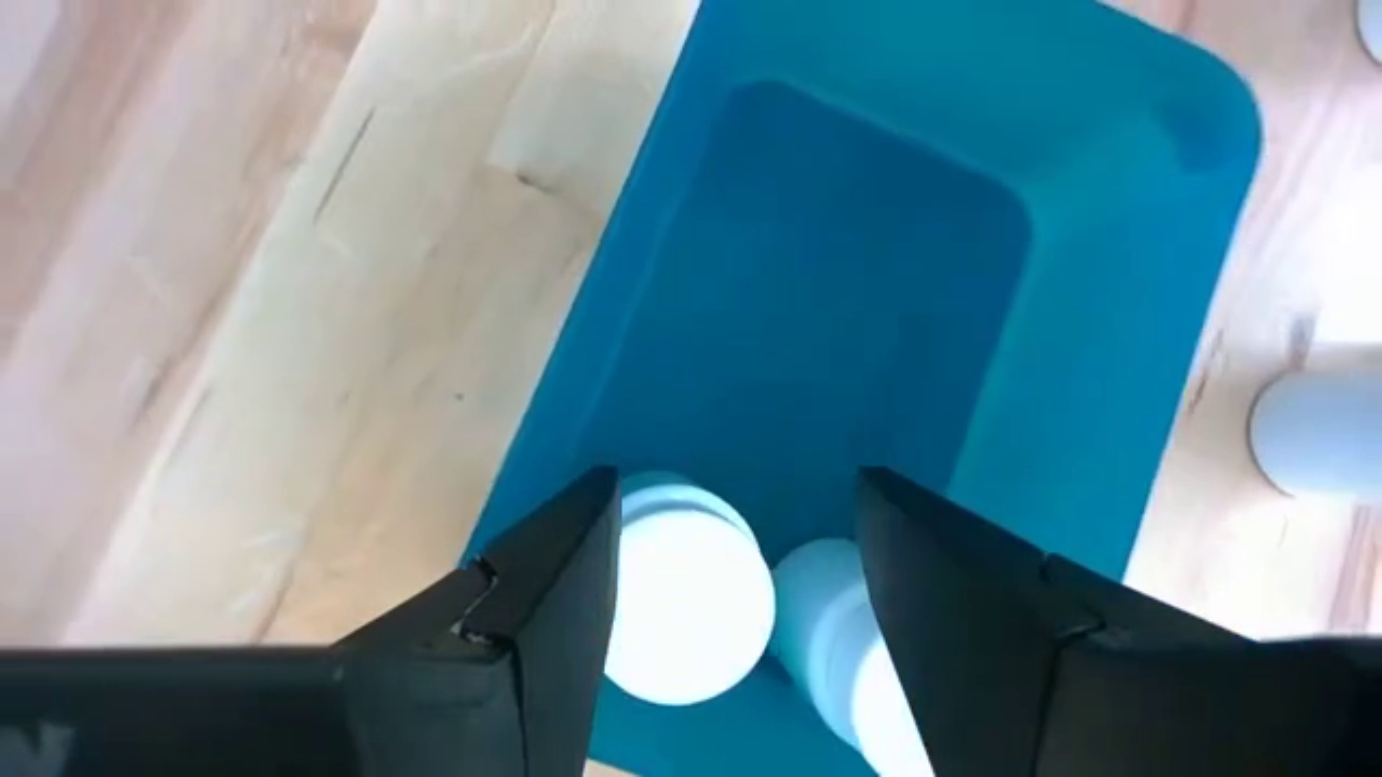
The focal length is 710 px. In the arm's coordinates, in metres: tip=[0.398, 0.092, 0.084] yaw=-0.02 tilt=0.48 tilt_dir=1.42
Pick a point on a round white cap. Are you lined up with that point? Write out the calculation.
Round white cap: pixel (694, 596)
Spot straight below the gripper: (701, 486)
Error right in the image: about -0.008 m
Error up in the image: about -0.017 m
Image right, in the arm's axes = (cos(yaw), sin(yaw)) = (cos(-0.02), sin(-0.02)) = (1.000, -0.020)
Image up, in the arm's axes = (-sin(yaw), cos(yaw)) = (0.020, 1.000)
Move = error right * image right + error up * image up = -0.008 * (1.000, -0.020) + (-0.017) * (0.020, 1.000) = (-0.008, -0.017) m
Goal = tip + move = (0.398, 0.092) + (-0.008, -0.017) = (0.390, 0.075) m
Distance to move = sqrt((-0.008)^2 + (-0.017)^2) = 0.019 m
Lined up (within 0.02 m)? 0.019 < 0.02, so yes
